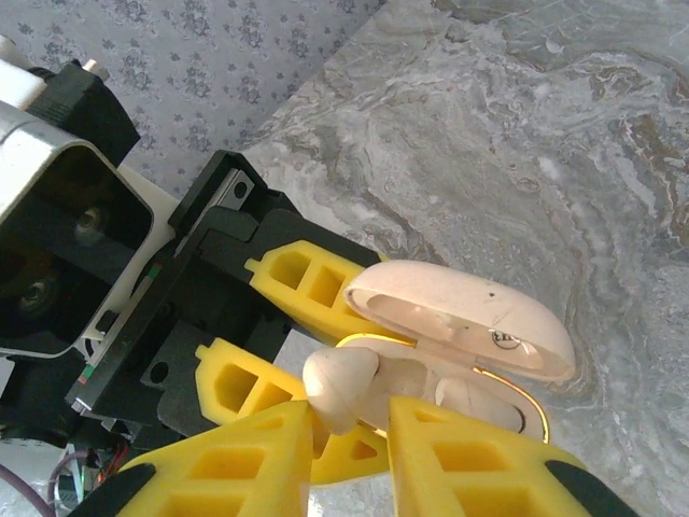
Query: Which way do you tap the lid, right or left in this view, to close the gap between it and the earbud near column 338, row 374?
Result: Left.
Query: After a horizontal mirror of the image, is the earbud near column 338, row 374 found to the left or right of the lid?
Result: Right.
